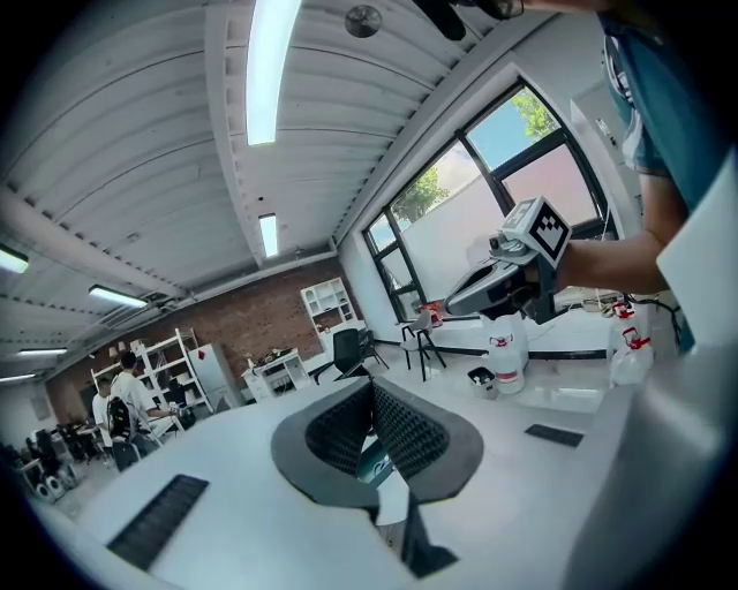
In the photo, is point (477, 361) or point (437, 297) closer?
point (477, 361)

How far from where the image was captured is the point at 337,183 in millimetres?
2512

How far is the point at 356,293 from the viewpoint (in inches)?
194.43

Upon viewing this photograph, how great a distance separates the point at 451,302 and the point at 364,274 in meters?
4.062

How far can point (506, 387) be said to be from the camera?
129.5cm

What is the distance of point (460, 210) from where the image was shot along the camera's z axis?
2189 millimetres

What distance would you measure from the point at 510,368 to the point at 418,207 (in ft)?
8.709

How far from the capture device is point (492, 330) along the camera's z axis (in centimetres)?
155.5

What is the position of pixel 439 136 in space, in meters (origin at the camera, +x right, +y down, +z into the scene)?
(0.867, -1.965, 1.683)

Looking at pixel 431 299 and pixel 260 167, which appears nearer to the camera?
pixel 260 167

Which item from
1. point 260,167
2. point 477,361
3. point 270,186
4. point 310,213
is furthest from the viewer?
point 310,213

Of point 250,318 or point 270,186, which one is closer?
point 270,186

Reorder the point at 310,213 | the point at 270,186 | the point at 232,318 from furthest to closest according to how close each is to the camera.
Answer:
the point at 232,318
the point at 310,213
the point at 270,186

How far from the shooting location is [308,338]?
4295 millimetres

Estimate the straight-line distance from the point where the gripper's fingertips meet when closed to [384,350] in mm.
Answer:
4290

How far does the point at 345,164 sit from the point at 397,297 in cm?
296.6

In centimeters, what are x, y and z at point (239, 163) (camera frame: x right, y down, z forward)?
(-139.8, -136.6, 132.8)

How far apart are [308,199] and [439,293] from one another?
9.158 ft

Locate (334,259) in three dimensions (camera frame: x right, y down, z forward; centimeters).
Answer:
(-106.0, -93.1, 498.6)

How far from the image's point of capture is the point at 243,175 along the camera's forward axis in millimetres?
1520

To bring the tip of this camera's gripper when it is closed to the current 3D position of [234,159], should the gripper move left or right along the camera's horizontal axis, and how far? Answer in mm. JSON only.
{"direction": "left", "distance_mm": 1410}

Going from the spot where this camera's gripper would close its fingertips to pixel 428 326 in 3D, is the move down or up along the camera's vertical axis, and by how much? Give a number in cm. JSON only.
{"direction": "down", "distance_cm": 44.2}

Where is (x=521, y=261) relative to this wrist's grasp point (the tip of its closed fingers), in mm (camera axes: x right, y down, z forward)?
(173, -90, 59)

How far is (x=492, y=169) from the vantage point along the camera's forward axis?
5.236ft

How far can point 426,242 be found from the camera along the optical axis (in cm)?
289.3

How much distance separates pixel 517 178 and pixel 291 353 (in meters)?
4.906

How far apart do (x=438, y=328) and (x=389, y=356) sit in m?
1.387
